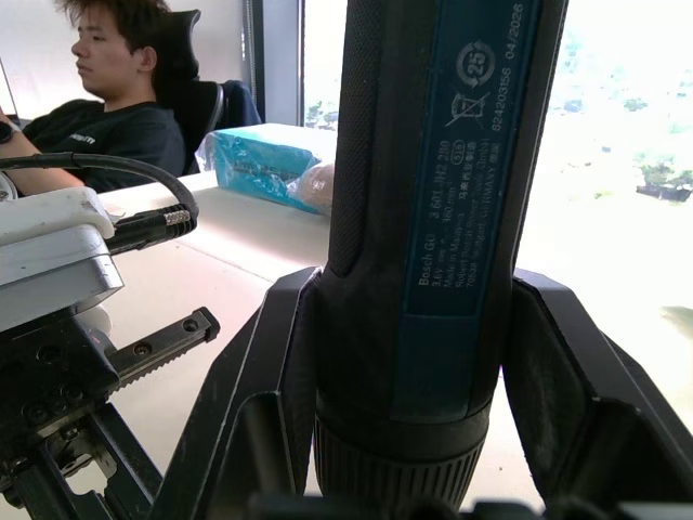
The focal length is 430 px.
What's the distance from my viewpoint to the spot at pixel (567,465)? Answer in centimeters. Round it. Reply in plain English. Approximately 6 centimetres.
Let me know the depth of the spot at pixel (358,208). Answer in centimeters. Round it. Reply in plain English. 7 centimetres, roughly.
Could you check if the spot at pixel (525,40) is closer to the camera than 2.8 centimetres? nope
Camera distance of the spot at pixel (412,191)? Answer in centimeters. Round it. Reply in plain English. Roughly 7 centimetres.
Depth to the spot at pixel (402,91), please. Answer in centimeters. Round it. Reply in plain English. It's about 6 centimetres away.
Estimate the camera's range to the spot at pixel (426,452). Answer in centimeters. Round it. Reply in plain English. Close to 8 centimetres.
